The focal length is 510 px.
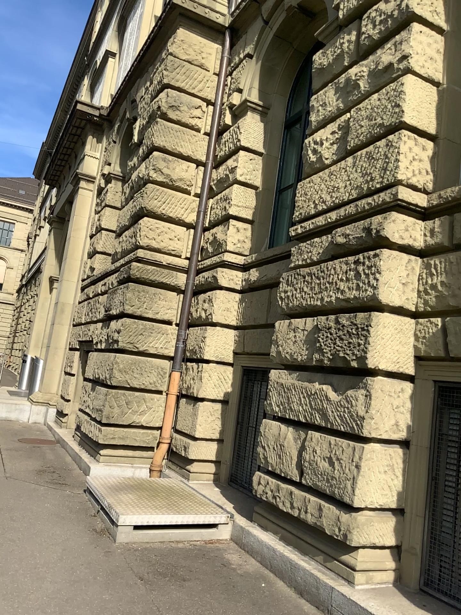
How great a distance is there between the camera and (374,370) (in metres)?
3.97

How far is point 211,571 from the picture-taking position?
4.24 meters

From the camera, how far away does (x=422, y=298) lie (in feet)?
13.4

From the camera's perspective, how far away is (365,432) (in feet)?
12.9

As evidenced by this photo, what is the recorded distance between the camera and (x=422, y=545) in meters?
3.87

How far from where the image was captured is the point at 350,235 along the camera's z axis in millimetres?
4535

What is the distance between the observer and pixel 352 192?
468 centimetres

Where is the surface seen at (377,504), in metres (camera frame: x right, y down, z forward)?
(1.10, 1.52, 3.82)

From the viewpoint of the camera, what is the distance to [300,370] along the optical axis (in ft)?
15.5

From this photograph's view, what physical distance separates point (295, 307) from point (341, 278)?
0.69 meters

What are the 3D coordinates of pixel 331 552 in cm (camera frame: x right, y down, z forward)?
(79, 196, 398)

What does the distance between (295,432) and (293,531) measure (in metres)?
0.83

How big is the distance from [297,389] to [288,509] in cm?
104

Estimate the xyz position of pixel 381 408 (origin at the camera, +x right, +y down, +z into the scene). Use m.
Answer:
(1.17, 0.82, 3.92)

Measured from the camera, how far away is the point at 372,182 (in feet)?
14.6

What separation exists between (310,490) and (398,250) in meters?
2.11
